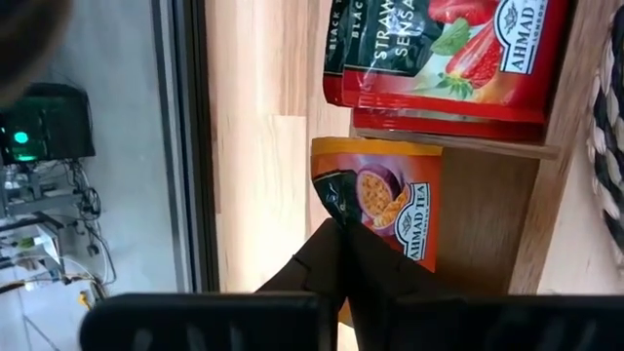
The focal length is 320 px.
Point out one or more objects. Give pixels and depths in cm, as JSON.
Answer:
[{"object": "orange sachet", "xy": [391, 211], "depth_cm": 11.6}, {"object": "red sachet", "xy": [458, 54], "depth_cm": 10.3}]

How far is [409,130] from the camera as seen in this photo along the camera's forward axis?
11.3 cm

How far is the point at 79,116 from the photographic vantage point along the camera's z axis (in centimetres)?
203.1

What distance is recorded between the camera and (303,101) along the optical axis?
0.668ft

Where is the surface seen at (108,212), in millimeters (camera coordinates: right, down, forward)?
(-1447, 235, 2211)

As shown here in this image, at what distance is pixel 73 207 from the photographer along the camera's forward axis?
2.412m

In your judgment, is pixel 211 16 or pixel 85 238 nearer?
pixel 211 16

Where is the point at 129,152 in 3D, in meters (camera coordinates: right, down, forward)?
(-1.132, -0.161, 1.925)

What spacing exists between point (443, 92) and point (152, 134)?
1.906m

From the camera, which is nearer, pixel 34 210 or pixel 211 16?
pixel 211 16

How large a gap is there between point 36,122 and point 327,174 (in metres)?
2.476

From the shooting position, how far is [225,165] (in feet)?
0.835

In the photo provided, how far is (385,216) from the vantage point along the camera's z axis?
11.5 centimetres

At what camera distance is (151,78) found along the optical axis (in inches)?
65.34

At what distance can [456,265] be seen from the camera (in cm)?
15.1

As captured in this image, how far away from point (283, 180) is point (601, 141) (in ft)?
0.556

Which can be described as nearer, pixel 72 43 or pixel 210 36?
pixel 210 36

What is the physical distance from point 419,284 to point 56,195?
115.80 inches
